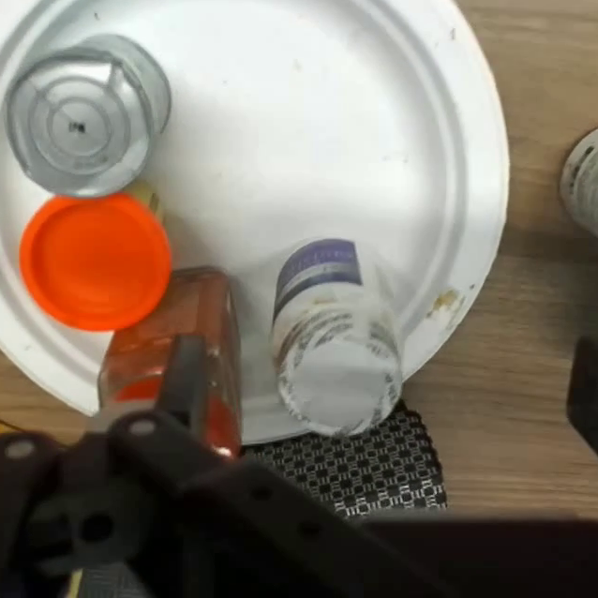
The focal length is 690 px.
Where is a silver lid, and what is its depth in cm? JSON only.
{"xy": [90, 99], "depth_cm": 20.3}
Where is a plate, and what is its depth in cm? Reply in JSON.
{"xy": [331, 140], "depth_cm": 27.3}
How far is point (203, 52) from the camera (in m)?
0.26
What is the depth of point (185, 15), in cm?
25.4
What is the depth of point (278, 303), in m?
0.25
